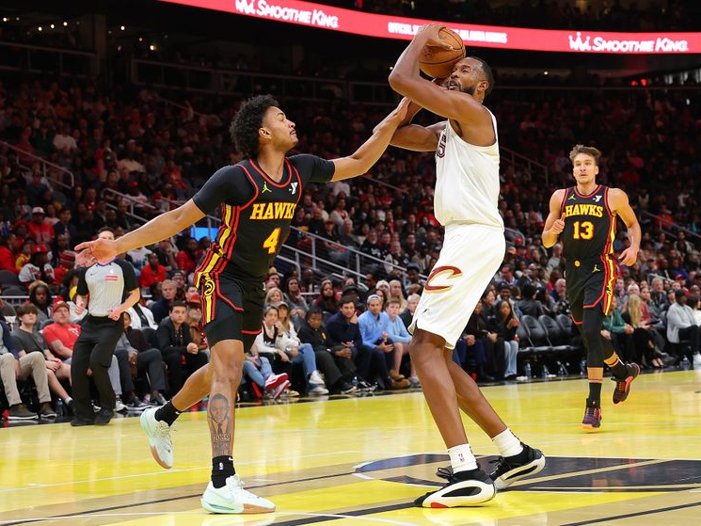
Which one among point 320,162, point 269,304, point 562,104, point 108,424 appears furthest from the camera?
point 562,104

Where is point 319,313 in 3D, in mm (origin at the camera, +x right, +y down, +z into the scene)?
(-426, 697, 14242)

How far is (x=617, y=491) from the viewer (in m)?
5.15

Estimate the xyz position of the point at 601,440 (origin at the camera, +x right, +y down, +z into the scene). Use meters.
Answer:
(1.84, 1.30, 7.60)

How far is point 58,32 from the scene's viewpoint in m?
25.0

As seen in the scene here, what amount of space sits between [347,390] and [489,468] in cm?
812

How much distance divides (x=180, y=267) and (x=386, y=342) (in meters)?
3.61

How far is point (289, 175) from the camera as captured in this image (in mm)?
5707

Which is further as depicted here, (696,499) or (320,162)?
(320,162)

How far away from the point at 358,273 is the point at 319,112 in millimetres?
8490

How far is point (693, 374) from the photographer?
50.7ft

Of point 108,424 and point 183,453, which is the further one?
point 108,424

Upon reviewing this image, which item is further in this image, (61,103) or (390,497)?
(61,103)

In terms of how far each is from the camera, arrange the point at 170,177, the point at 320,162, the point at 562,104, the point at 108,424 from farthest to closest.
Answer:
1. the point at 562,104
2. the point at 170,177
3. the point at 108,424
4. the point at 320,162

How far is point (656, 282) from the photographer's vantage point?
21.3 meters

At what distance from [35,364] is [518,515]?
307 inches

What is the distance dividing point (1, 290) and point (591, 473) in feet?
33.2

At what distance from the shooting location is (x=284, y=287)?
16920 millimetres

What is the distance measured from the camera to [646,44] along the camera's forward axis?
102 feet

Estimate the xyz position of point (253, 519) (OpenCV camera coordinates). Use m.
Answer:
(-0.44, 1.17, 4.73)

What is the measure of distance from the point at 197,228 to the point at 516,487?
14.4 m

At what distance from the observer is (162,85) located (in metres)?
25.2

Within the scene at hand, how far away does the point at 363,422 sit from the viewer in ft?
32.1
